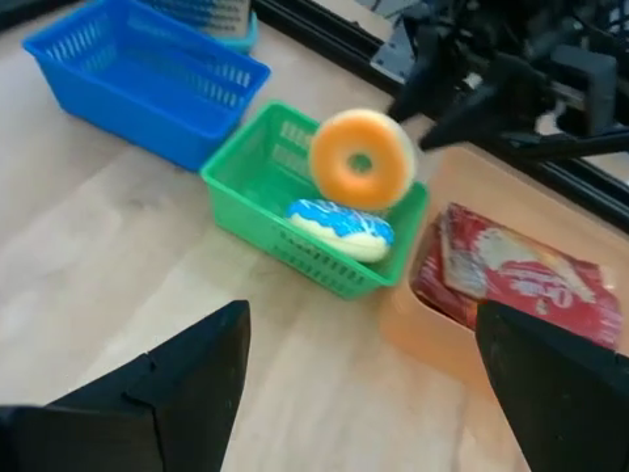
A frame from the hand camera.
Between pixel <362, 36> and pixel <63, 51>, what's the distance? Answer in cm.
35.0 centimeters.

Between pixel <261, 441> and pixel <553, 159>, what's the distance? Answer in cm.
45.1 centimeters.

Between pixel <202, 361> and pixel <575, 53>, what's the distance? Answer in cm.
27.7 centimeters.

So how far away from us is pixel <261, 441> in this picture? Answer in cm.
25.6 centimeters.

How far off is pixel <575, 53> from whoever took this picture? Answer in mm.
246 millimeters.

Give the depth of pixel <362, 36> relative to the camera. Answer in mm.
541 millimeters.

